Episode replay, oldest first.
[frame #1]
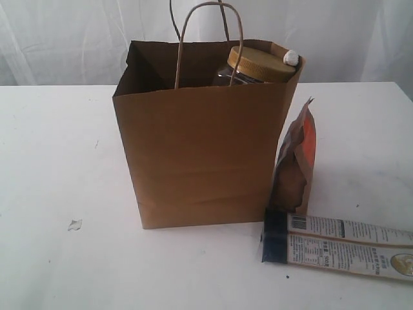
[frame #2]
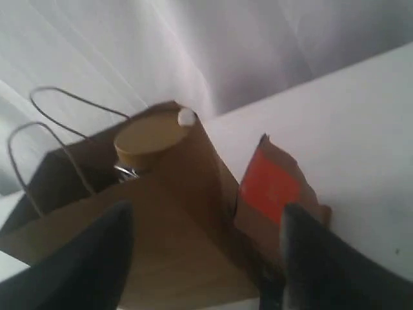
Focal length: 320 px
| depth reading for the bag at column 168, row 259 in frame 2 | 0.37 m |
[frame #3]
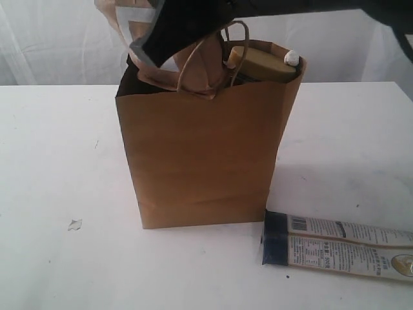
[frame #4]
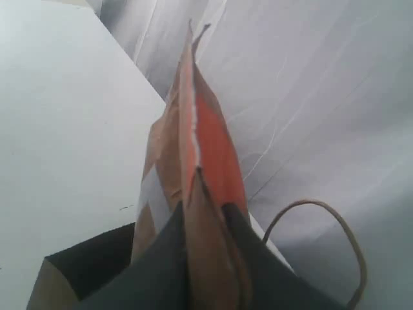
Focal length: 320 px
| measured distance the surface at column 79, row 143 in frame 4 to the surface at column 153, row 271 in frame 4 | 0.59 m |
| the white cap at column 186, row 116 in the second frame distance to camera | 0.34 m |
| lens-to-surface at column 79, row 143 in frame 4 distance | 0.62 m |
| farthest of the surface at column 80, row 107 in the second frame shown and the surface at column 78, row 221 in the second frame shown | the surface at column 80, row 107 in the second frame shown |
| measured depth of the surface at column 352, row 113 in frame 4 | 0.61 m |
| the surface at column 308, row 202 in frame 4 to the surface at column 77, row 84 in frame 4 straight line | 0.59 m |
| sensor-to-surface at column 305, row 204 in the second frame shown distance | 0.42 m |
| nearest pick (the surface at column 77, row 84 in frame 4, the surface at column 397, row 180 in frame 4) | the surface at column 397, row 180 in frame 4 |
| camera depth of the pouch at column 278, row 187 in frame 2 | 0.39 m |
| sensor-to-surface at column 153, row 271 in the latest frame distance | 0.07 m |
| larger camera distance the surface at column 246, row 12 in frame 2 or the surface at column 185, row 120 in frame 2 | the surface at column 246, row 12 in frame 2 |
